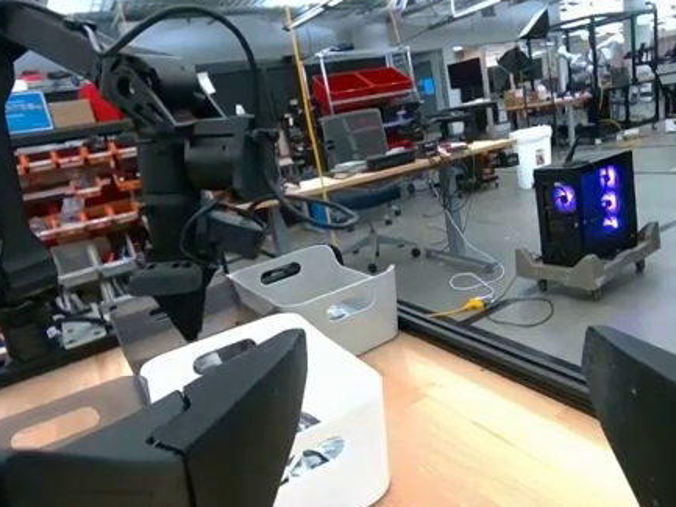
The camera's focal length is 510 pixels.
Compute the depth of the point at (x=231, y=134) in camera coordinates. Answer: 0.46 m.
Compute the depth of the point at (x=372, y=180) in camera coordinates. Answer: 2.32 m.
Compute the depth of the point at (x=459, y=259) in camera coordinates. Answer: 3.01 m.
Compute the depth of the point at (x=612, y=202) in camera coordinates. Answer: 2.28 m.
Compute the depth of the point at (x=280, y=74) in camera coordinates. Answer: 3.67 m.
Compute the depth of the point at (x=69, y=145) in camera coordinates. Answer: 1.75 m.
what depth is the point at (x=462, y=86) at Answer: 4.21 m.
